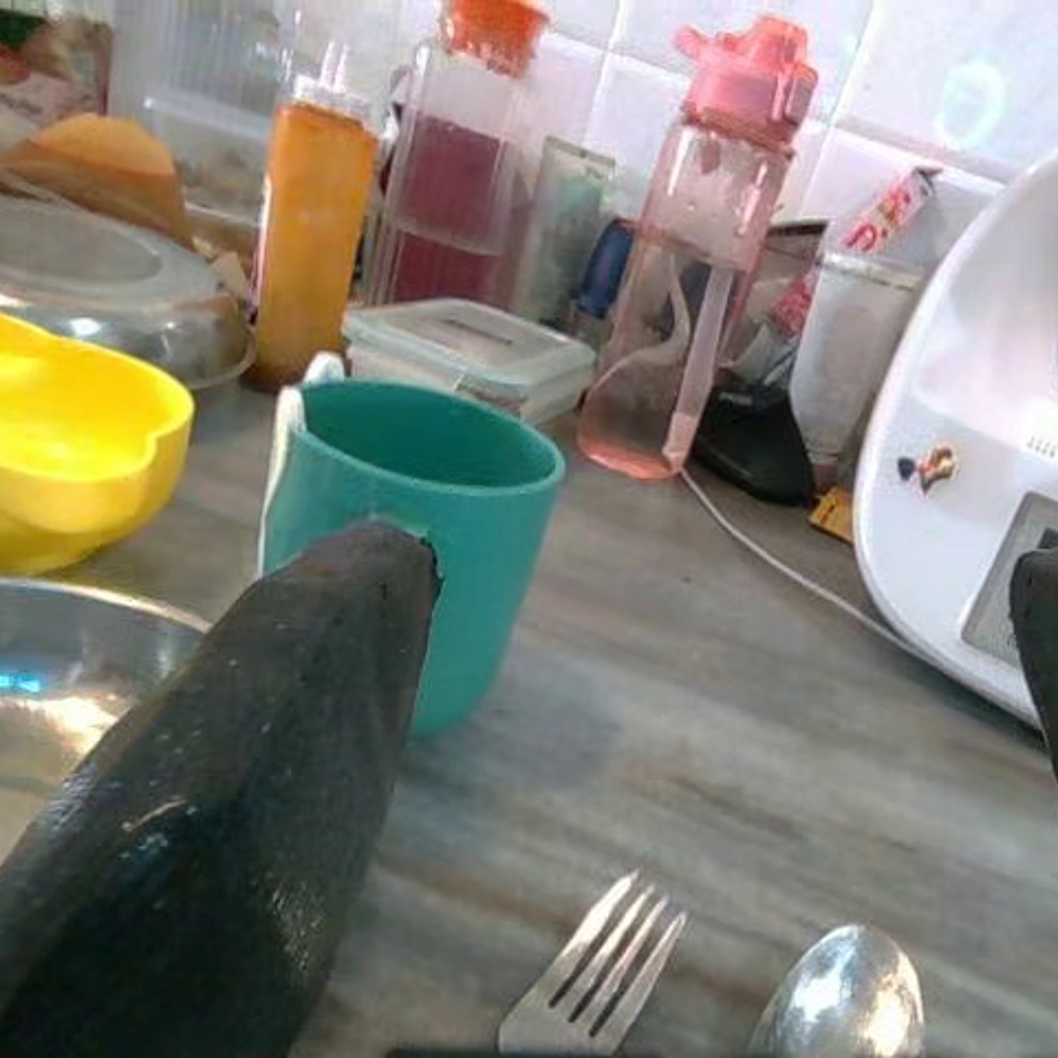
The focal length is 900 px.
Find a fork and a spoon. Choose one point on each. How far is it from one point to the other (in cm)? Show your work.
Fork: at (602, 970), depth ≈ 22.0 cm
Spoon: at (840, 997), depth ≈ 21.0 cm
Offset across the image ≈ 5.7 cm
Depth offset = 22.0 - 21.0 = 1.0 cm
Straight-line distance = √(offset across the image² + depth offset²) = √(5.7² + 1.0²) = 5.8 cm
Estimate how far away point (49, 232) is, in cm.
43.3
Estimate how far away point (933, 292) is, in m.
0.493
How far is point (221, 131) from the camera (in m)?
0.769
